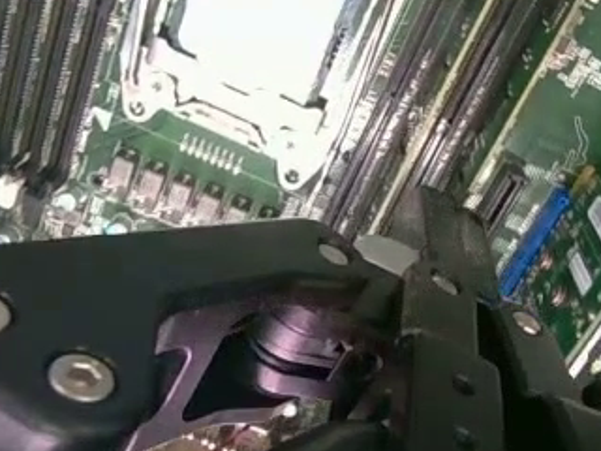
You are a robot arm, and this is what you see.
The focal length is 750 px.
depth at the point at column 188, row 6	9.4 inches
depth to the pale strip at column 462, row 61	9.3 inches
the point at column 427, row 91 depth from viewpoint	9.5 inches
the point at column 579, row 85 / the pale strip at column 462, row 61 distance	1.5 inches
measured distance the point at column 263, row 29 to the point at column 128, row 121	2.3 inches
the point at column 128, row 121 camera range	10.4 inches
